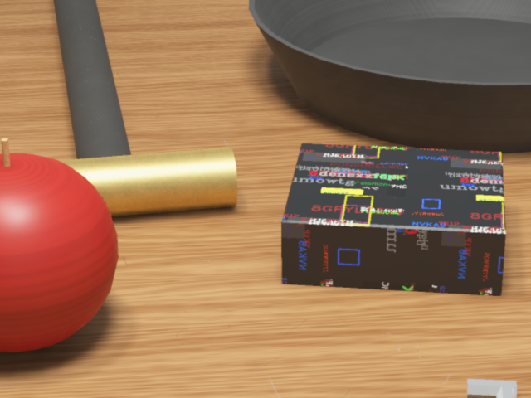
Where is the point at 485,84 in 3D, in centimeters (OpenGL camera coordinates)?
(10.0, 5.2, -67.2)

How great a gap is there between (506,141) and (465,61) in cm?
11.9

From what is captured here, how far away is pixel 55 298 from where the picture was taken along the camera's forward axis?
0.521m

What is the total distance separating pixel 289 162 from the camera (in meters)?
0.705

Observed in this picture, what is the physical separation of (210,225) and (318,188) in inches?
2.36

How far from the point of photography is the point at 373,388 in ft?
1.737

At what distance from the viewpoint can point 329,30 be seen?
0.849 meters

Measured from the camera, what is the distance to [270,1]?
0.810 metres

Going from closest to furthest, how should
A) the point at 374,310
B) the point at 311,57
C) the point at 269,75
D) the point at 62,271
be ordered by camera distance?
the point at 62,271 → the point at 374,310 → the point at 311,57 → the point at 269,75

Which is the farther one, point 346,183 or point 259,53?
point 259,53

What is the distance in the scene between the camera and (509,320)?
1.875 ft

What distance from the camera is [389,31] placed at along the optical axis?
2.817ft

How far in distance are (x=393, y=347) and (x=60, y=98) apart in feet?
0.971

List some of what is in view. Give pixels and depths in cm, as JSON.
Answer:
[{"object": "box", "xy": [395, 220], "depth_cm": 58.5}]

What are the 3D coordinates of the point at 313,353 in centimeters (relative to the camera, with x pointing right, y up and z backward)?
(1.8, -5.8, -55.1)

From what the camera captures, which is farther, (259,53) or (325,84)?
(259,53)

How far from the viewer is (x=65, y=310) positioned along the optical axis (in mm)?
526

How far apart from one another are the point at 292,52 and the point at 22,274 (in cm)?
24.9
